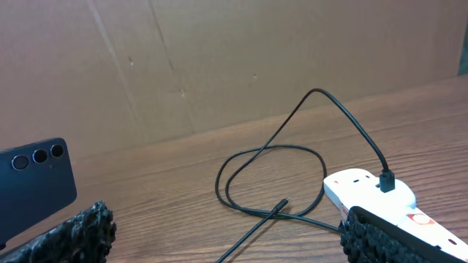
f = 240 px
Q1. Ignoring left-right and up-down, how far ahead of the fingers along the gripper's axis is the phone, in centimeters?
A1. 11.2

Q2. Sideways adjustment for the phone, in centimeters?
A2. left by 18.9

